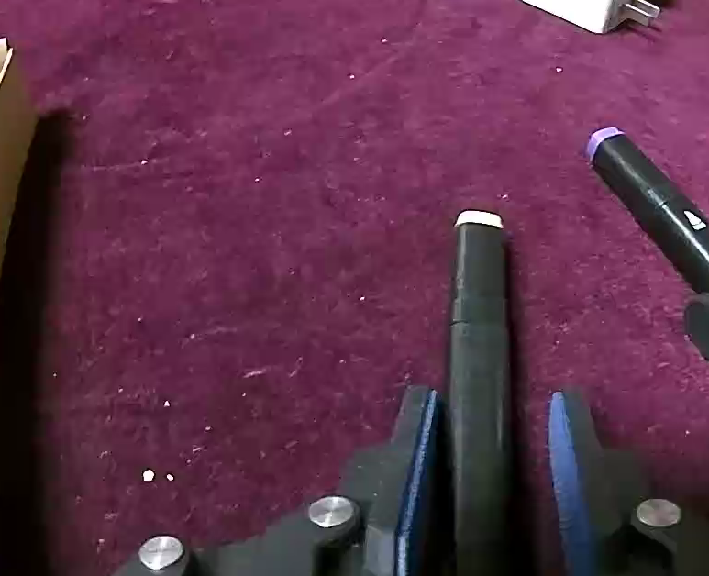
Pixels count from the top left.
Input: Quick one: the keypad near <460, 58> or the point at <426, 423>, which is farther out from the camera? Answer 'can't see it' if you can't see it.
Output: can't see it
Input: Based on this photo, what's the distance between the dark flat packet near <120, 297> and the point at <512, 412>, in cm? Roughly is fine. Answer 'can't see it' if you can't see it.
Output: can't see it
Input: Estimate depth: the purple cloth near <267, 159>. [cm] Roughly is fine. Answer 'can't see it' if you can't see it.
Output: 18
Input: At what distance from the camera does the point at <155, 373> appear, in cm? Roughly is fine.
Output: 14
